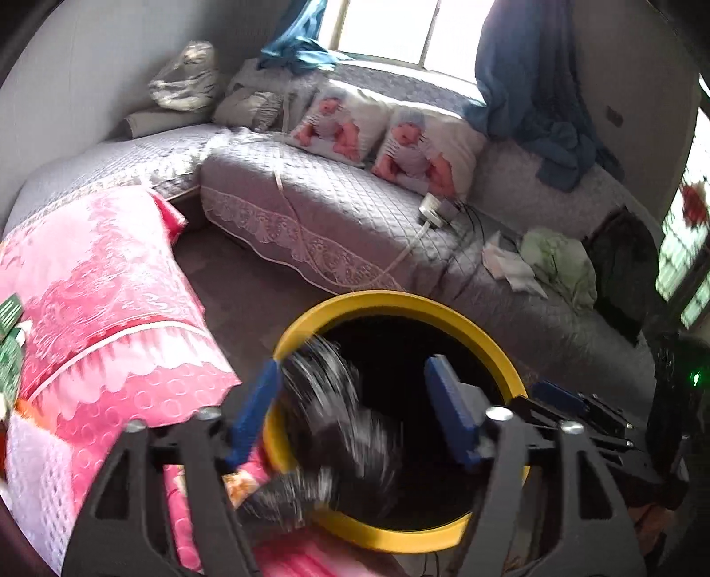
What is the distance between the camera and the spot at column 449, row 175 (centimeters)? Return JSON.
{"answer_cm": 89.0}
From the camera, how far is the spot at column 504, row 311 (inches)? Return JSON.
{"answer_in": 22.8}
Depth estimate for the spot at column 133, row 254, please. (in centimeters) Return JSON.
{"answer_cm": 23.4}
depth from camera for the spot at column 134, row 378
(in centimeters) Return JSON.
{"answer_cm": 14.1}
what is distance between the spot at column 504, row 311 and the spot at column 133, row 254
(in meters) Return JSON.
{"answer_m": 0.704}
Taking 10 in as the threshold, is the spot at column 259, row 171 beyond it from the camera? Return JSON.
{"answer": true}
